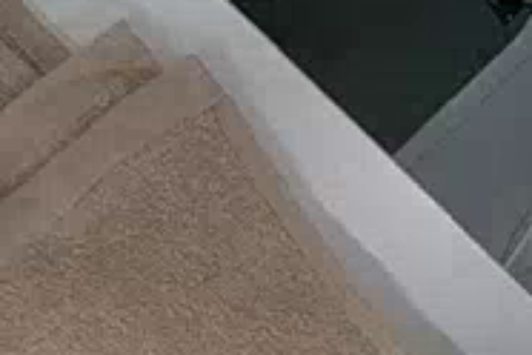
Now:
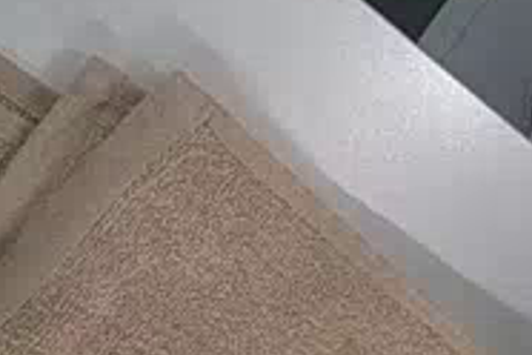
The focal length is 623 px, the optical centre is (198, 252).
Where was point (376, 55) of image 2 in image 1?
[392, 196]
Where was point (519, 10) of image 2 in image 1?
out of view
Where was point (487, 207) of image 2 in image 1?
[472, 330]
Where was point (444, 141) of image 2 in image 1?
[442, 272]
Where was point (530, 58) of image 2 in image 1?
out of view
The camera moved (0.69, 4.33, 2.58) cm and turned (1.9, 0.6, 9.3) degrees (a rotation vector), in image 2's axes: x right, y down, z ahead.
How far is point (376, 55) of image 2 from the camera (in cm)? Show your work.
Match in image 1: (392, 196)
Lens distortion: small
Corrected for the turn = (392, 196) rotated by (-1.9, -0.6, -9.3) degrees = (374, 187)
Disparity in y = 187 - 55 = 132 px
Pixels from centre = 187 - 252 = -65 px
Depth = (focal length * move down - pixels from centre * move ahead) / disparity = (623 * 4.33 - (-65) * 2.58) / 132 = (2697.59 - (-167.7)) / 132 = 2865.29 / 132 = 21.7 cm
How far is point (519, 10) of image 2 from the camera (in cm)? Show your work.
Match in image 1: out of view, so can't triangulate
Depth ~ 111.2 cm
